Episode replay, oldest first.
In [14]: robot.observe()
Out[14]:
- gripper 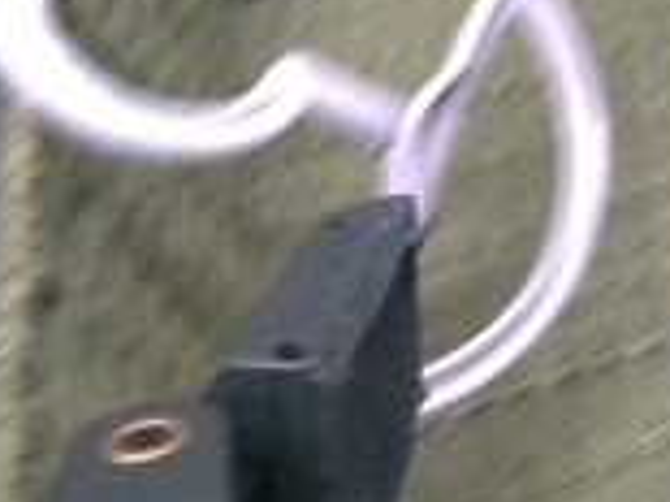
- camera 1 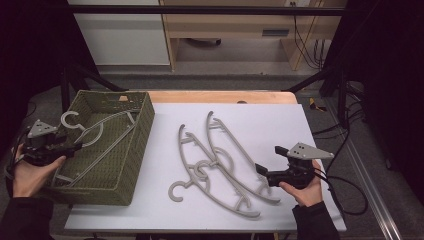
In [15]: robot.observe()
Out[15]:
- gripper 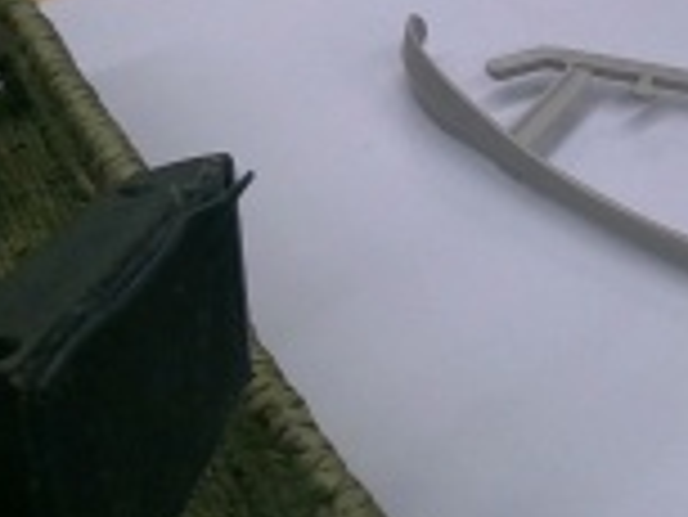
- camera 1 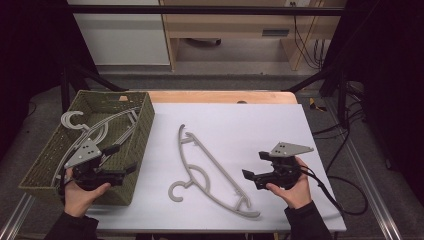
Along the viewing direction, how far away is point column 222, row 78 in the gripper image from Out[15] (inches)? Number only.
15.0
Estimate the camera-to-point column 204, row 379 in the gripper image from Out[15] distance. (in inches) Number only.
3.6
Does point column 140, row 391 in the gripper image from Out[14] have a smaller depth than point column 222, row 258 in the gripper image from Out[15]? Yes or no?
No.
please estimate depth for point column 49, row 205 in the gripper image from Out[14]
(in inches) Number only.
6.9
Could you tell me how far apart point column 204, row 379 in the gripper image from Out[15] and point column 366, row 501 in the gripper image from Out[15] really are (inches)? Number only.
1.9
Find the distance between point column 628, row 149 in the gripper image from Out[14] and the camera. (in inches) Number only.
10.4
